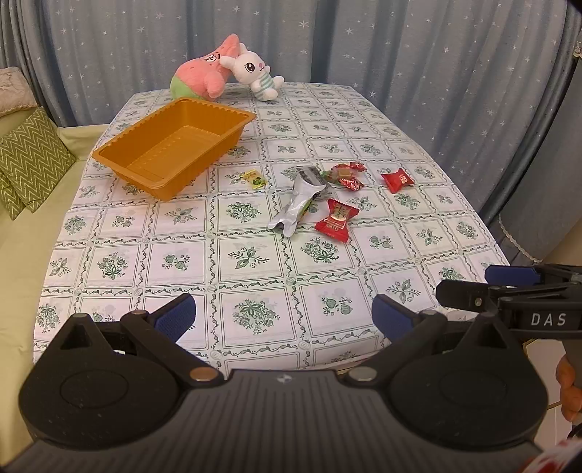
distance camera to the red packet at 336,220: 39 cm
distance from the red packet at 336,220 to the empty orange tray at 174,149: 37 cm
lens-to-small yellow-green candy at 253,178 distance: 47 cm
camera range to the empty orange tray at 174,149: 52 cm
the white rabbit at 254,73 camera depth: 64 cm
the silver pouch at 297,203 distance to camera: 41 cm
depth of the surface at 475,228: 44 cm
